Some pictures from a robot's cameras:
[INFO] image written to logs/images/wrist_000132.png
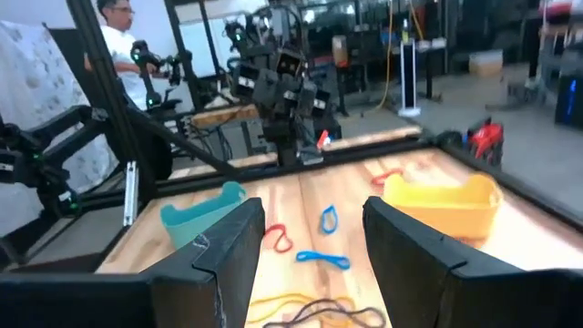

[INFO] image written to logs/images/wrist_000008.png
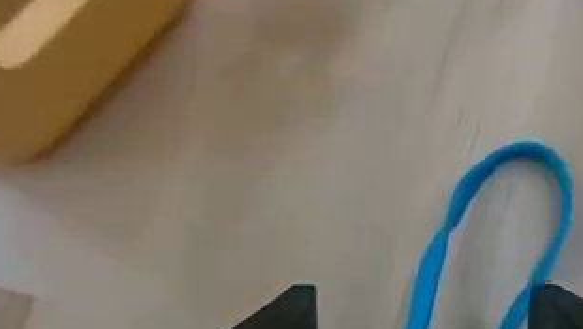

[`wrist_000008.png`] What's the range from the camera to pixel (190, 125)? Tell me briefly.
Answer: It's roughly 16.4 centimeters from the lens.
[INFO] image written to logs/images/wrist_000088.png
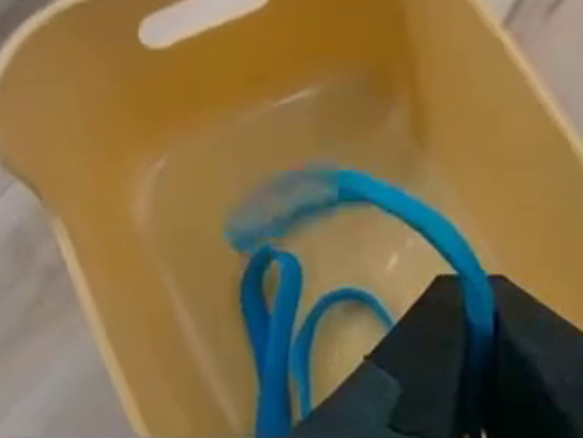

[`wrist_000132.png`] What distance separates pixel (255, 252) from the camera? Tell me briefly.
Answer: Pixel (255, 252) sits about 9.3 centimeters away.
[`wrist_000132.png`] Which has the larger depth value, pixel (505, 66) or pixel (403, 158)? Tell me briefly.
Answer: Pixel (505, 66) is the farther one.
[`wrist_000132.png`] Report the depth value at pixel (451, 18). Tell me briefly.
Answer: About 426.3 centimeters.
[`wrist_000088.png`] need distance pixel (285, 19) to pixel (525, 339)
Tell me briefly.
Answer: ~12.1 centimeters
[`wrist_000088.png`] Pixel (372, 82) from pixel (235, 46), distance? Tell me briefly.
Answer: Just about 4.1 centimeters.
